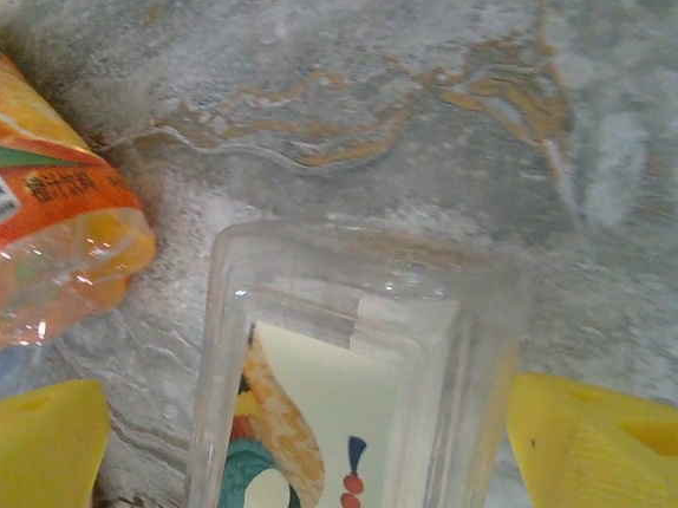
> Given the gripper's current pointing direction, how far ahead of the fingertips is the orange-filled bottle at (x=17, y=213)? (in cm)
3.3 centimeters
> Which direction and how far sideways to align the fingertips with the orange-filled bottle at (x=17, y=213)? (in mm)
Left by 70 millimeters
